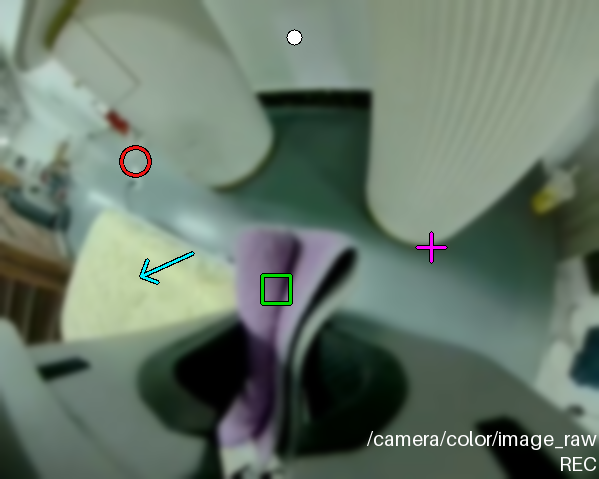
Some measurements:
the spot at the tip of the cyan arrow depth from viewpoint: 141 mm.
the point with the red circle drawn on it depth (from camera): 1036 mm.
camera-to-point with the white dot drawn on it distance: 448 mm.
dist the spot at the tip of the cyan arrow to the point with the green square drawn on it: 143 mm.
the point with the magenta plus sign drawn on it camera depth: 474 mm.
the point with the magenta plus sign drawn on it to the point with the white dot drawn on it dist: 777 mm.
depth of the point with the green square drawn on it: 84 mm.
